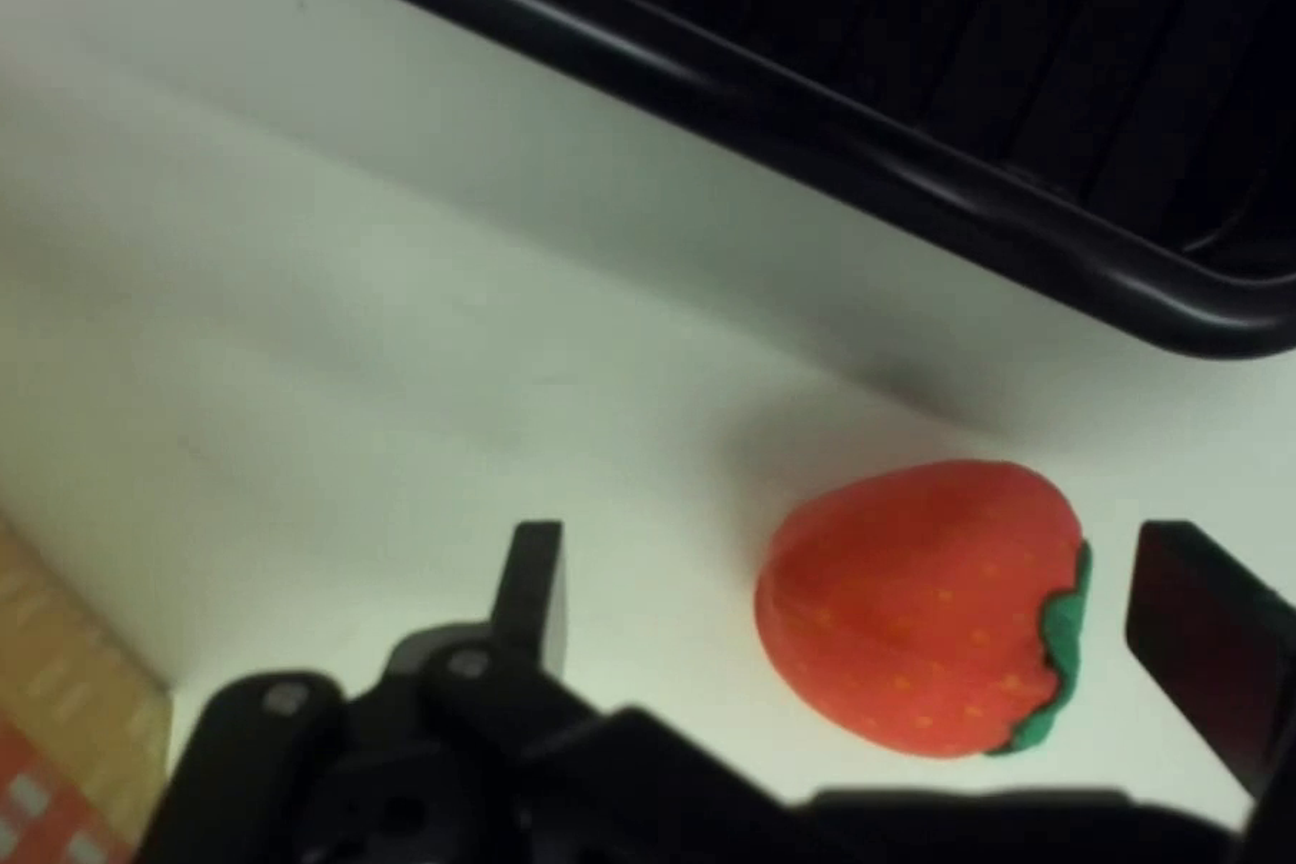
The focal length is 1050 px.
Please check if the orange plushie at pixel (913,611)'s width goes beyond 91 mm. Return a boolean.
false

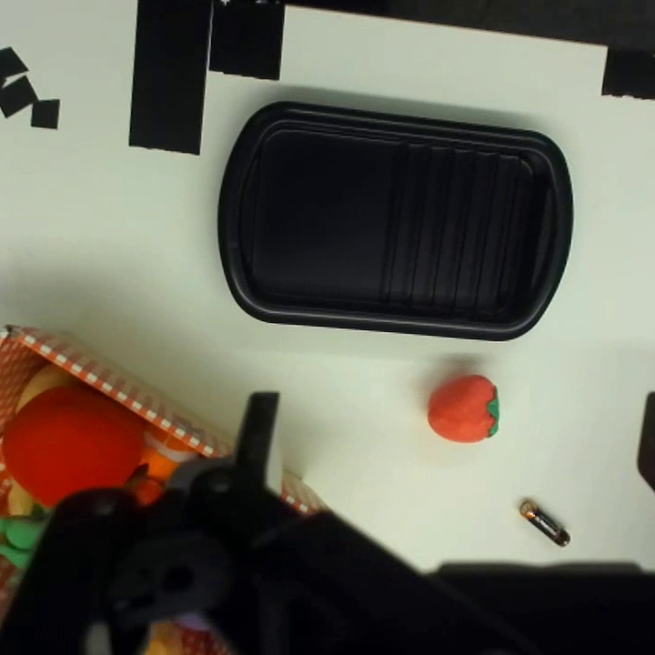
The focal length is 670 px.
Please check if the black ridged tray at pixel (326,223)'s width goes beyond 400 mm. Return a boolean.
false

